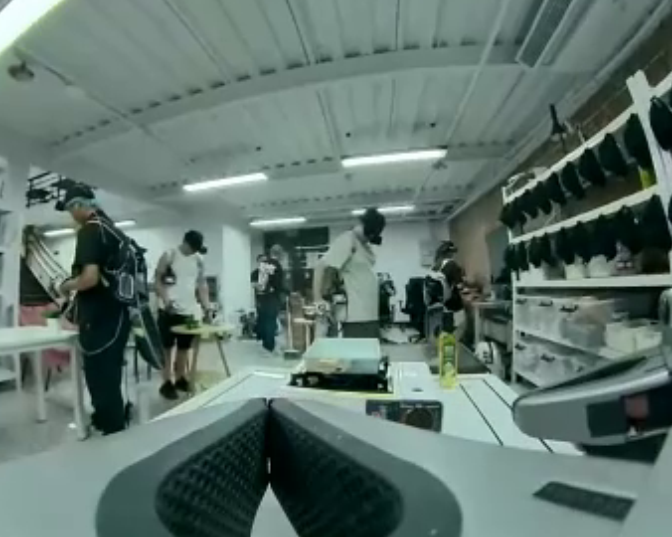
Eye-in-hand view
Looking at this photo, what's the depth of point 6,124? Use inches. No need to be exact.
76 inches
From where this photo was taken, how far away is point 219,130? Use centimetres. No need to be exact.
327 centimetres
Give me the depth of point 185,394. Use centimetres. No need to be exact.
268 centimetres
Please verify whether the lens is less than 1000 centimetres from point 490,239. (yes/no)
yes
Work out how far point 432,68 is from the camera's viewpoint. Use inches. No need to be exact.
89 inches
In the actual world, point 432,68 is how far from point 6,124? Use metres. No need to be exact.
4.59 metres
